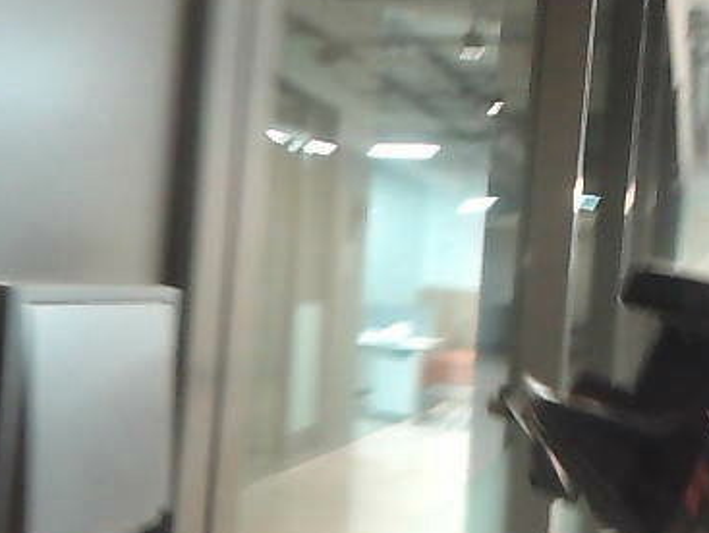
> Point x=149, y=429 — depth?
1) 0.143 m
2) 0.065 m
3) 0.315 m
3
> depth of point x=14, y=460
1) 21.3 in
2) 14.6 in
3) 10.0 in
3
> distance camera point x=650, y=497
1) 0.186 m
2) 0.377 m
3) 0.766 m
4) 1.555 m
2
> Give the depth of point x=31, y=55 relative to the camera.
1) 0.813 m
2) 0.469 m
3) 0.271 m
3
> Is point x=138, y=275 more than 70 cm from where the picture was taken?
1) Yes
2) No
2
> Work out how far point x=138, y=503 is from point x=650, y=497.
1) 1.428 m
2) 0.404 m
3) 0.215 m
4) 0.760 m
3
